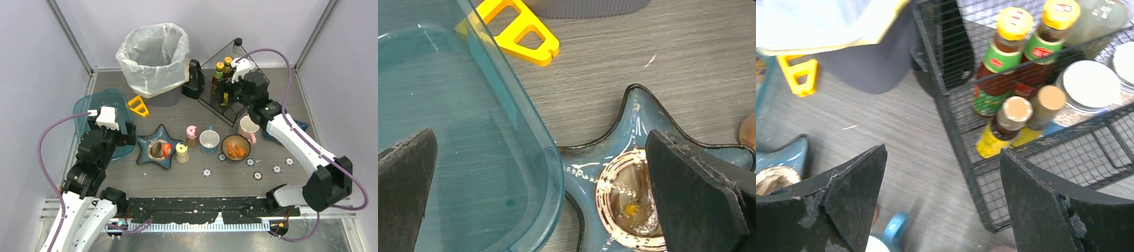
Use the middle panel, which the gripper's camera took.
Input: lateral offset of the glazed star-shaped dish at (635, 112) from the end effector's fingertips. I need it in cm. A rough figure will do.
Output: 9 cm right
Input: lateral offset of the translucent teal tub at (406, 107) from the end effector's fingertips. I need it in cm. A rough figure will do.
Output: 17 cm left
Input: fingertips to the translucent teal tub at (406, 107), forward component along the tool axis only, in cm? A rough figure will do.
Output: 19 cm
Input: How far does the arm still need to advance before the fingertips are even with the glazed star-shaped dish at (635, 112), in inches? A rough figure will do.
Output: 6 in
